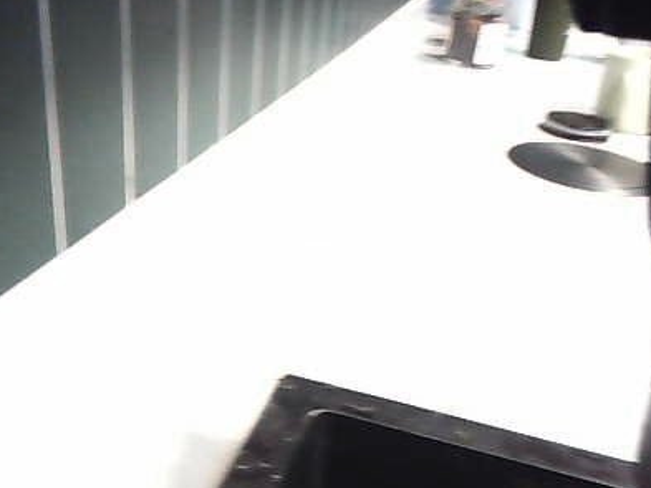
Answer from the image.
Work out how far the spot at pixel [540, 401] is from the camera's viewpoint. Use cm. The depth is 43.0 centimetres.
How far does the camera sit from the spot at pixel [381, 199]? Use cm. Somewhere near 69.2 centimetres.
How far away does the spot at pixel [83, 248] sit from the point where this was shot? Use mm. 417 millimetres.
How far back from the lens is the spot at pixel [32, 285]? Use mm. 372 millimetres, roughly.
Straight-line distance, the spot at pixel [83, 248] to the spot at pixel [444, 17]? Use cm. Looks like 133.6 centimetres.
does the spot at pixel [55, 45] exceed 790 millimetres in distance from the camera no
